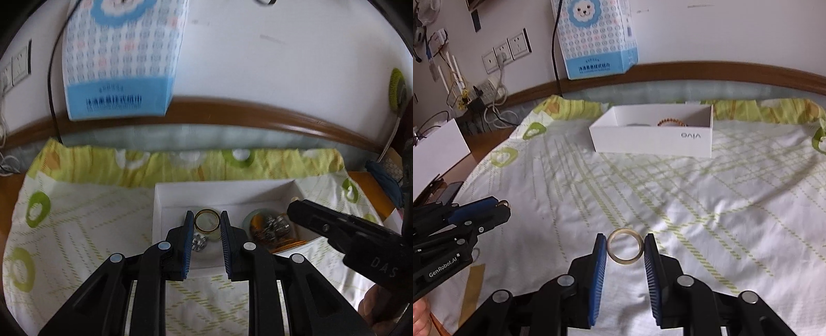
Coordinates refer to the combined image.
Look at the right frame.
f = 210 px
[request] What's the range from the camera to pixel (x=699, y=231) (centimeters)?
[reply] 18.8
[request] What's the range from the camera to pixel (x=539, y=100) (centimeters)?
[reply] 60.2
[request] What's the range from the camera to the open white box at (x=650, y=142) (centimeters)?
[reply] 30.5
[request] What's the range from the camera to pixel (x=634, y=102) (centimeters)?
[reply] 51.4
[request] What's the range from the camera to pixel (x=485, y=255) (centimeters)?
[reply] 21.9
